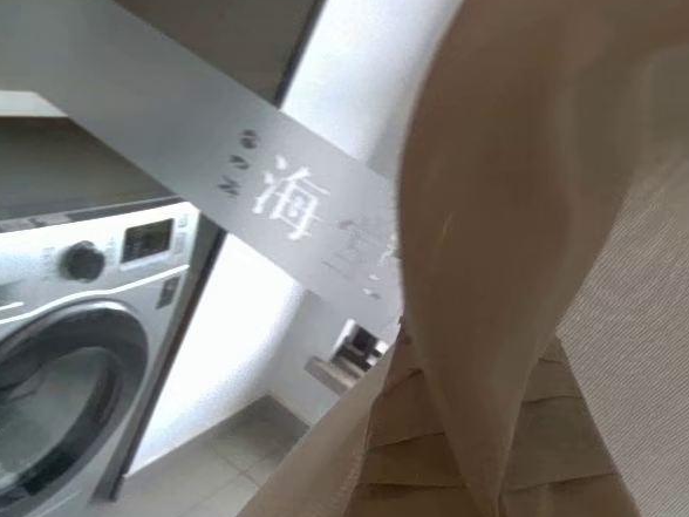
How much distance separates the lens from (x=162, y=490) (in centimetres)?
168.1

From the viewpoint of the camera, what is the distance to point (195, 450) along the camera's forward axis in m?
1.792

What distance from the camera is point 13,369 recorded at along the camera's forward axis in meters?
1.050

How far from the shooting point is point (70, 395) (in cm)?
118.6

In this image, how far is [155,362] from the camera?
1348mm

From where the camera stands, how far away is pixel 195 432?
1.734 metres
